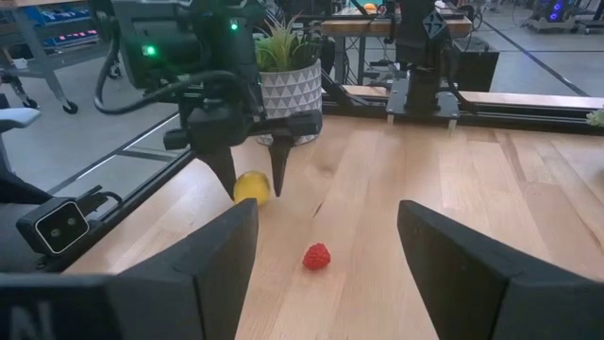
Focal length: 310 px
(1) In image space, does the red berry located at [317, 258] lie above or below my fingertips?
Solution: below
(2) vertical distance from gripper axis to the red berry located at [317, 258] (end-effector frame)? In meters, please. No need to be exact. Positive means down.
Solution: +0.13
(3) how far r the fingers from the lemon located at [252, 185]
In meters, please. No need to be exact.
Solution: 0.26
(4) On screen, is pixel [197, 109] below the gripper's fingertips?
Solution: no
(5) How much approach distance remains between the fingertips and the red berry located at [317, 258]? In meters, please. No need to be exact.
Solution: 0.15
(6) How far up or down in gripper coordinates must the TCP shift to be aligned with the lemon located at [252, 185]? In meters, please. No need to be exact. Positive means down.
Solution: +0.09
